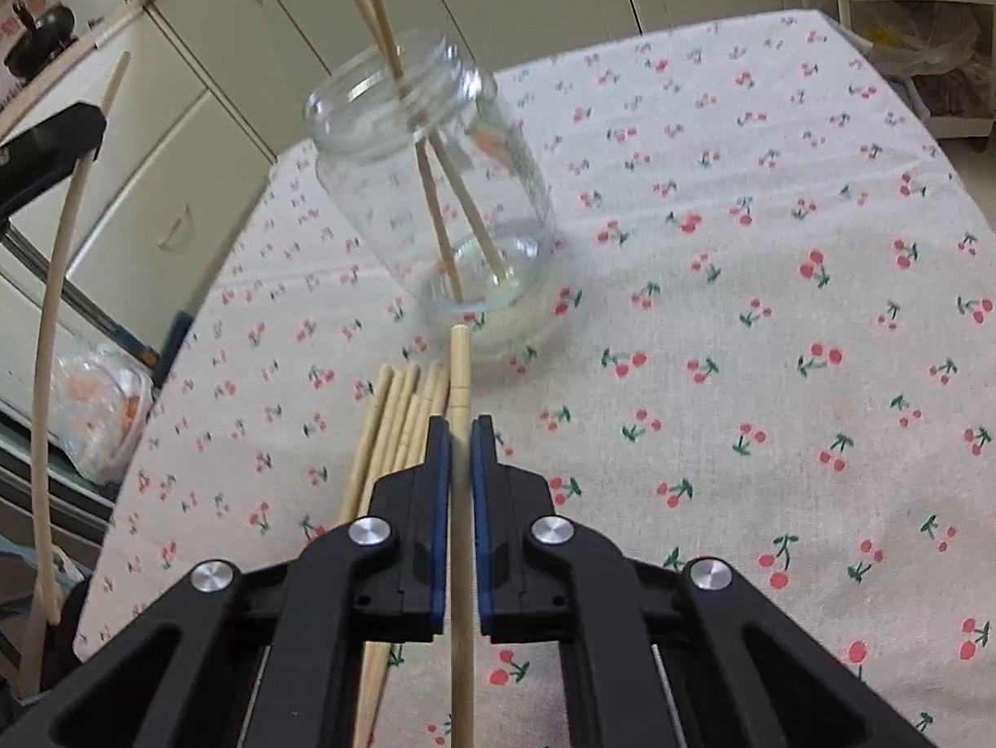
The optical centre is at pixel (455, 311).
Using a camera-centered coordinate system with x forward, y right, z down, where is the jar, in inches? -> (6.7, -1.3, -2.6)
